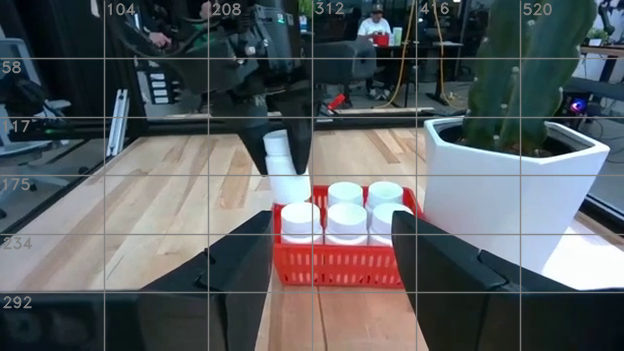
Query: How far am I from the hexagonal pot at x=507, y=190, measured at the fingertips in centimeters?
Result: 20 centimeters in a straight line.
